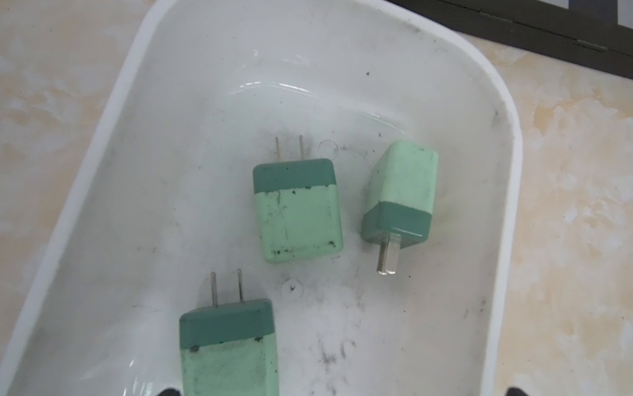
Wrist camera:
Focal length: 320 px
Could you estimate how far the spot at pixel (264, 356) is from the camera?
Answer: Close to 0.143 meters.
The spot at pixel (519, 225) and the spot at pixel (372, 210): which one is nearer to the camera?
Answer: The spot at pixel (372, 210) is the nearer one.
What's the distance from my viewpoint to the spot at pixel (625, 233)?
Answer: Looks like 0.203 meters.
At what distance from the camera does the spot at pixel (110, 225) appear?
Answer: Its depth is about 0.133 meters.
